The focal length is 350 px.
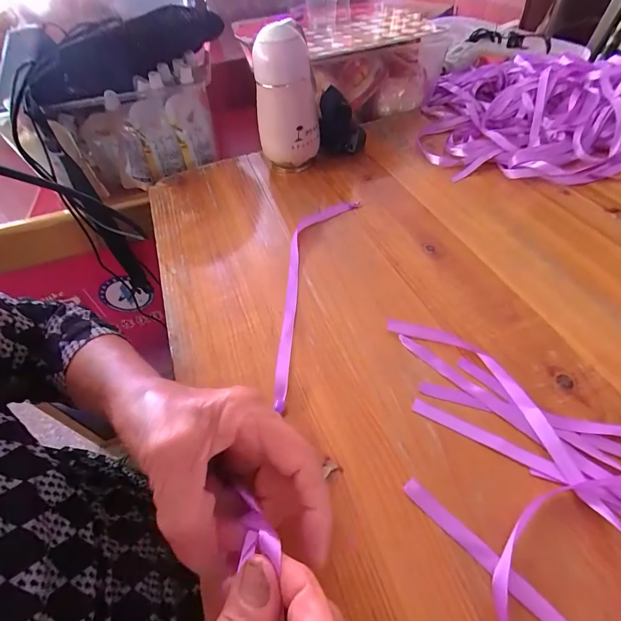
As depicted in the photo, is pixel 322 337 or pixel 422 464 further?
pixel 322 337

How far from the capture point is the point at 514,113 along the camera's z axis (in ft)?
1.66

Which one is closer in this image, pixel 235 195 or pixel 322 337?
pixel 322 337

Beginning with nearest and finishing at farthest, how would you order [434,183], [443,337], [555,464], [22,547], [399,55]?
[22,547] < [555,464] < [443,337] < [434,183] < [399,55]

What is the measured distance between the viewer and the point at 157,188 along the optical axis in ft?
1.62

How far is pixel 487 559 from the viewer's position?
0.639 feet

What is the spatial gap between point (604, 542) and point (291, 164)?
468mm

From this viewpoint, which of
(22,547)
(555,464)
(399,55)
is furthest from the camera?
(399,55)

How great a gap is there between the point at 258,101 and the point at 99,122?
22.9cm

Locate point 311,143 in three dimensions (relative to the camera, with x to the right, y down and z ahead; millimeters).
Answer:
(1, -214, 453)

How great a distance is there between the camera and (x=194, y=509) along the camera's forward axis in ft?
0.51

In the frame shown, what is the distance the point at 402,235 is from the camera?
14.88 inches

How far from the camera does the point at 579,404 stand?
24.7 centimetres

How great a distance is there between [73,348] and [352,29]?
2.048 feet

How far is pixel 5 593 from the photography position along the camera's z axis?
0.599ft

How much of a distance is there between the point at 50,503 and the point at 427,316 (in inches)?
11.99

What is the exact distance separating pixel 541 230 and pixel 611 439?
0.22 m

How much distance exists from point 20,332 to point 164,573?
222 mm

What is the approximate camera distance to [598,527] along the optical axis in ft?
0.66

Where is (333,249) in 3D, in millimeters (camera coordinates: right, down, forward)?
(25, -66, 385)

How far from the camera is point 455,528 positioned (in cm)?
20.6

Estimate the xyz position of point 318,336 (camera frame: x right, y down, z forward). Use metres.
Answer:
(0.007, 0.023, 0.305)
